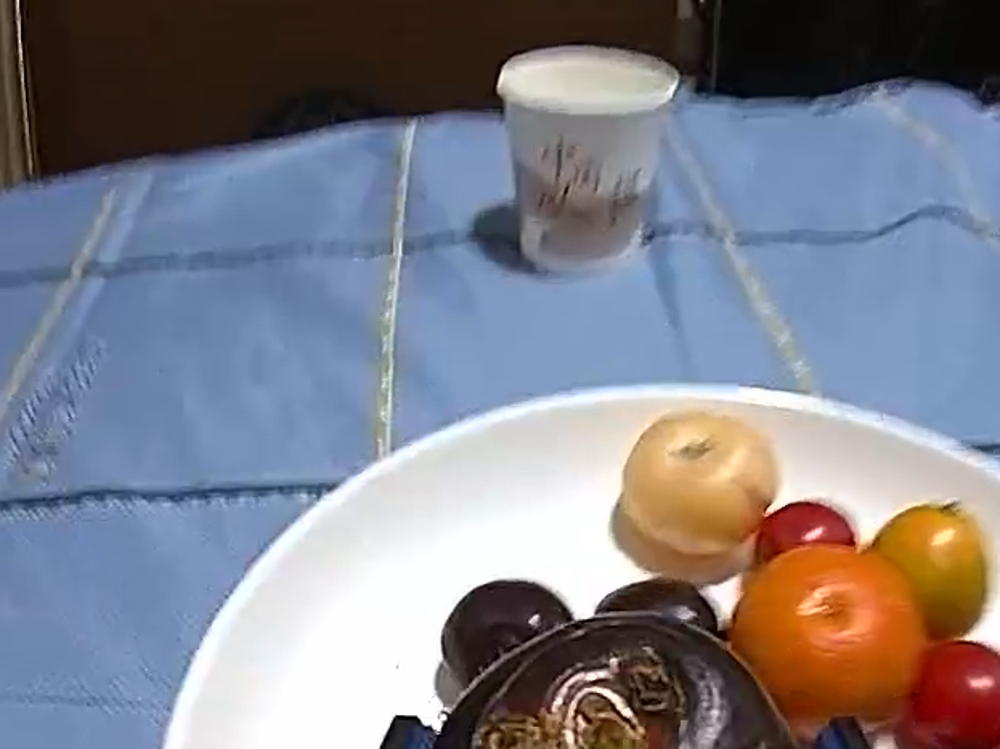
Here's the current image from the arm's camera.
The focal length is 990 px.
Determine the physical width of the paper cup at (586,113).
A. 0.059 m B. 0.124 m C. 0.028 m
A
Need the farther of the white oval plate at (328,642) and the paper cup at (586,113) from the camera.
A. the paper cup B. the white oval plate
A
